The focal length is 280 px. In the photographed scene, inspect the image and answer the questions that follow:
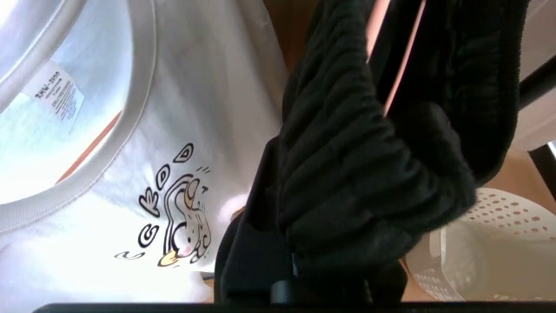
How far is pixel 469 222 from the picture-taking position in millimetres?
1162

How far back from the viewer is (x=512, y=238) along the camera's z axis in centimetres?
105.9

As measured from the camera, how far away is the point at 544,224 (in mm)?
973

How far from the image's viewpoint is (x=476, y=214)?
44.64 inches

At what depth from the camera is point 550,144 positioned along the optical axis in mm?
1262

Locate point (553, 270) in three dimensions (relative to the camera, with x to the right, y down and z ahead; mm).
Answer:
(906, 372, 912)

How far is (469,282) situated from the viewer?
1.08 meters

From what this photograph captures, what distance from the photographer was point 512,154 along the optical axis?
4.382ft

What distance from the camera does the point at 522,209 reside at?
1.02m

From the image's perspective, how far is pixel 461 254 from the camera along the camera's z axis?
3.707 feet
